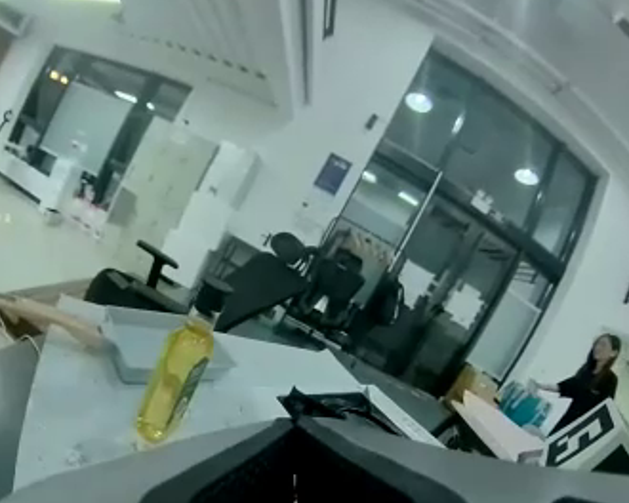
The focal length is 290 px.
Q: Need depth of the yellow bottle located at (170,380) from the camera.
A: In camera coordinates, the yellow bottle located at (170,380) has a depth of 25 centimetres.
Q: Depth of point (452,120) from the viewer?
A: From where the picture was taken, point (452,120) is about 382 centimetres away.
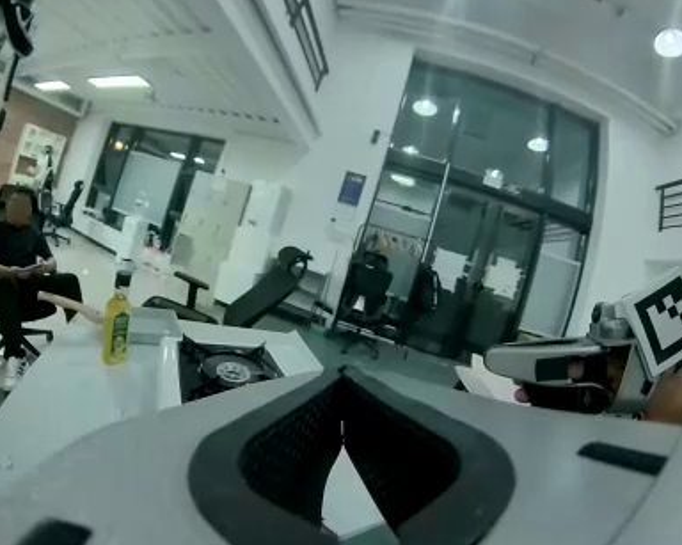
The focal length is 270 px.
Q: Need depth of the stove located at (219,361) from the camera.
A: In camera coordinates, the stove located at (219,361) has a depth of 52 centimetres.
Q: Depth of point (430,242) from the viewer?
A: From where the picture was taken, point (430,242) is about 367 centimetres away.
